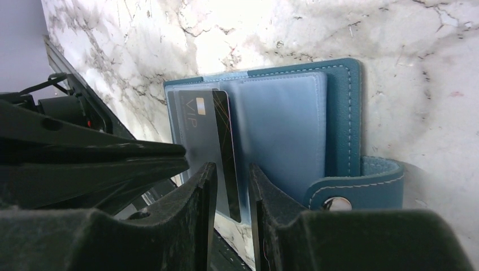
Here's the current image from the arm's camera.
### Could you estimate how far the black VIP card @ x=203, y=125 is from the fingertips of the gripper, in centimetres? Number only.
3.6

